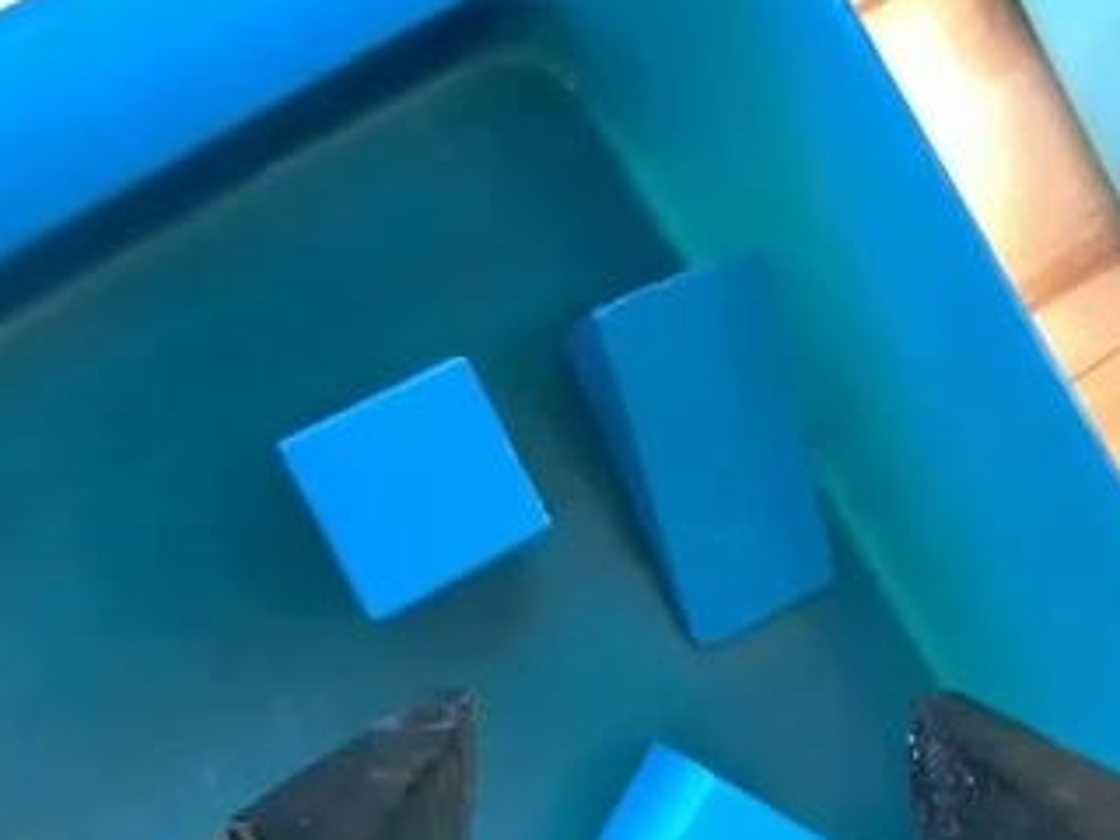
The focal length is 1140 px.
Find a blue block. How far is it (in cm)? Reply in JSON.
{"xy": [418, 491], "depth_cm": 16.5}
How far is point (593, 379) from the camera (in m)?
0.190
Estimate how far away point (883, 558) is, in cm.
21.2
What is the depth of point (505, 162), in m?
0.198
